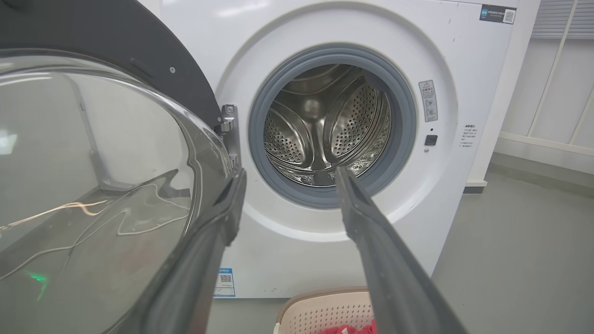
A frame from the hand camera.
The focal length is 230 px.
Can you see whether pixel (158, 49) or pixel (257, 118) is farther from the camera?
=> Pixel (257, 118).
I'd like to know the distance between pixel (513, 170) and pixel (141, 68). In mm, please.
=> 1972 mm.
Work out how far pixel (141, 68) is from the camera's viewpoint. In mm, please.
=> 250 mm.
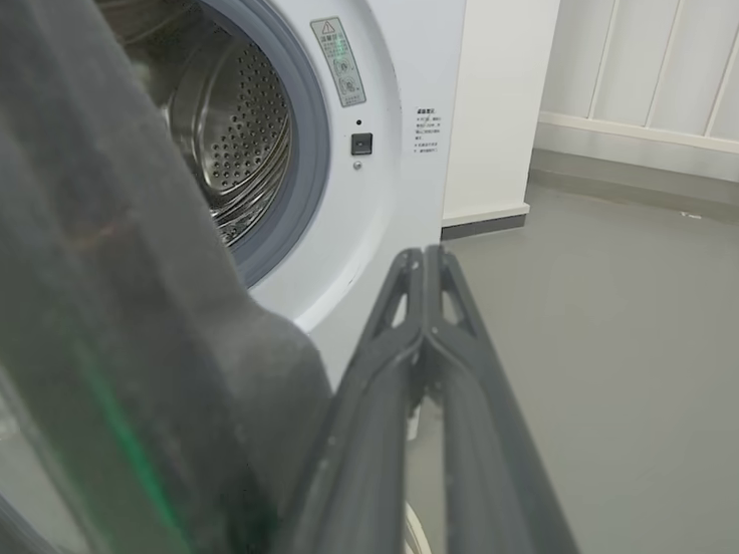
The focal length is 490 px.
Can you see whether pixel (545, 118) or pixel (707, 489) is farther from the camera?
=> Pixel (545, 118).
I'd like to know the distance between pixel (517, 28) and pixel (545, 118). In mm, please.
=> 755 mm.
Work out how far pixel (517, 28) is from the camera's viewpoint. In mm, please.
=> 1118 mm.
